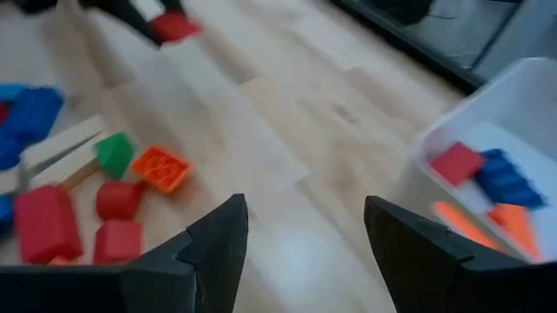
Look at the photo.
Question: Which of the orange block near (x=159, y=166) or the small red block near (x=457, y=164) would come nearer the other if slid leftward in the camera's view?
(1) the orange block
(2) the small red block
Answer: 2

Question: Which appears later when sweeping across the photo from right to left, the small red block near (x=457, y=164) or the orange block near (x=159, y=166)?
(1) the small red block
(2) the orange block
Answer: 2

